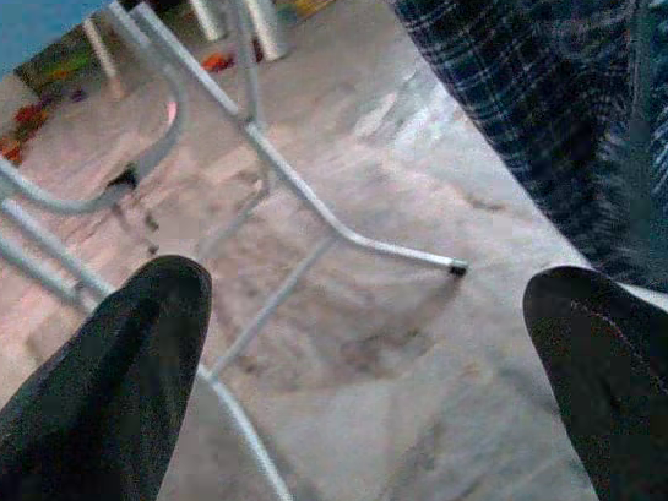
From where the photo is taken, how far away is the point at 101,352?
6.4 centimetres

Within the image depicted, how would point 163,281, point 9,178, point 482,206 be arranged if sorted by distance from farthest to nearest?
point 482,206 > point 9,178 > point 163,281

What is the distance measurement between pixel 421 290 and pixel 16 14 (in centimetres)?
77.4

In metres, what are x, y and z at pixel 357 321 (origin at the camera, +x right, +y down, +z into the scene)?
(0.043, 0.130, 0.911)

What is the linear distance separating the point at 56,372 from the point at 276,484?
2.495ft

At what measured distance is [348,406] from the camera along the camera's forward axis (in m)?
0.82

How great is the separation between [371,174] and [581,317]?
1.09 m

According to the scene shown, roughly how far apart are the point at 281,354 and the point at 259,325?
0.13m

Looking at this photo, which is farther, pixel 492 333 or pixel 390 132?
pixel 390 132

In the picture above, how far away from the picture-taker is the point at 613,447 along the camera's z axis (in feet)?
0.24

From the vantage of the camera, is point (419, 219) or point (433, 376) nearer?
point (433, 376)

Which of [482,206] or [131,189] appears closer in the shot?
[131,189]

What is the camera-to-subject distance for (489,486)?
67.7 centimetres

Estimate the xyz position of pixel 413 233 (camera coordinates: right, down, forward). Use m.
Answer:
(0.160, -0.034, 0.995)

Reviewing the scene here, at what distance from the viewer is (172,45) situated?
0.70 metres

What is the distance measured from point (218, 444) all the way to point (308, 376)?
0.628 ft

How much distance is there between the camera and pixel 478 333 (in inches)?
32.26

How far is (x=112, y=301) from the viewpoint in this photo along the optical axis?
7.6 cm

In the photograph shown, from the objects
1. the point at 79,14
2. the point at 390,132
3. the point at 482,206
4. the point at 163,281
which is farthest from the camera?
the point at 390,132

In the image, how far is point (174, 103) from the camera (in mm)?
730

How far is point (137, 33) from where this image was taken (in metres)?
0.67

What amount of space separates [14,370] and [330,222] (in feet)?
2.86

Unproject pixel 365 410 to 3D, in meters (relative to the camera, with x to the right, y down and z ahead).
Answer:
(0.053, 0.262, 0.806)
